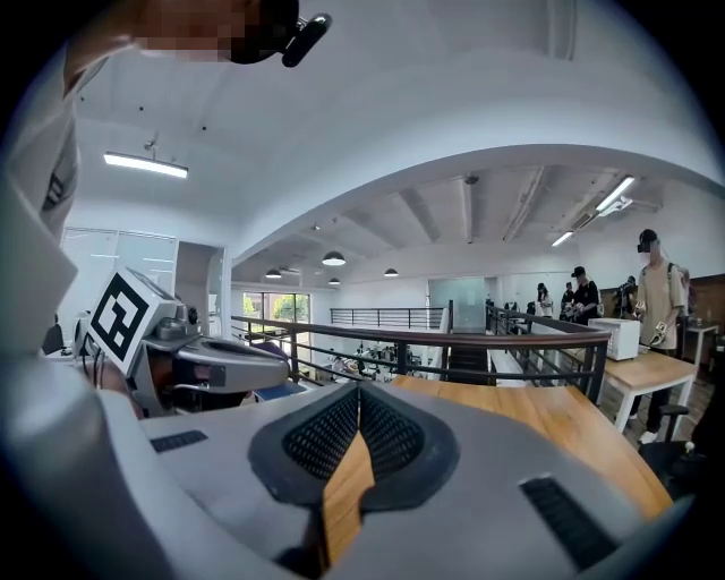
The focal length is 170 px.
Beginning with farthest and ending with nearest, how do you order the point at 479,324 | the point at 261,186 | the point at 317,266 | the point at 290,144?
1. the point at 317,266
2. the point at 479,324
3. the point at 261,186
4. the point at 290,144

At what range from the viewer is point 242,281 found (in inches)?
198.49

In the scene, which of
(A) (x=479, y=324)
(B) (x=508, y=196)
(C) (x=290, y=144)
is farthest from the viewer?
(A) (x=479, y=324)

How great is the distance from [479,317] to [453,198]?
4.538m

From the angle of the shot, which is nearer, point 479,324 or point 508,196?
point 508,196

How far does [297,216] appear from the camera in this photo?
1.674 meters

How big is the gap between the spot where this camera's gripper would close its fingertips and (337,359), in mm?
6682

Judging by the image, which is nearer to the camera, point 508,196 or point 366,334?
point 366,334

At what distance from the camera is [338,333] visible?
4.510 feet

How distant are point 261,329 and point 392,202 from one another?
6.018 metres

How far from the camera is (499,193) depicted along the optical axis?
9.356 ft

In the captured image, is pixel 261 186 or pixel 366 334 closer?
pixel 366 334

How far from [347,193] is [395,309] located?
568.4 centimetres

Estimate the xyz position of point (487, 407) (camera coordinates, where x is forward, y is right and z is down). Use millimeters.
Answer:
(523, 513, 449)

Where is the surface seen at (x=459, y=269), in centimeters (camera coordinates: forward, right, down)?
(560.3, 353.7, -99.5)

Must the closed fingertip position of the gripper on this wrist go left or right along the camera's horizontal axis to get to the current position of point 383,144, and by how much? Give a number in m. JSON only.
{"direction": "right", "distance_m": 0.195}

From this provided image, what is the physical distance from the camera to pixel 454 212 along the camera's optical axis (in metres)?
4.022

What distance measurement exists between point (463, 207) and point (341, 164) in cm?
367.5

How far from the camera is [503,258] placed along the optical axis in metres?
4.850

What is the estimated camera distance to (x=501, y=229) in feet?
14.289

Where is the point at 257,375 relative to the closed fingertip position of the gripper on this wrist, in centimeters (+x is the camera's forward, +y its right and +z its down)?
(1.8, -8.1, 1.4)

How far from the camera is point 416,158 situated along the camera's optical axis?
988 millimetres

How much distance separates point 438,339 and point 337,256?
2.972 meters

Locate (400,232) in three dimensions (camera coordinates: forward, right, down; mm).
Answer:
(5277, 1278, -2082)

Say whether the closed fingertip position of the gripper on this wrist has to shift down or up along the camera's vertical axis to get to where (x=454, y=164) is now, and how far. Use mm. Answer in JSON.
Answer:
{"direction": "up", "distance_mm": 964}

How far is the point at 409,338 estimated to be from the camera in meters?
1.043

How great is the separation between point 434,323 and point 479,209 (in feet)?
14.169
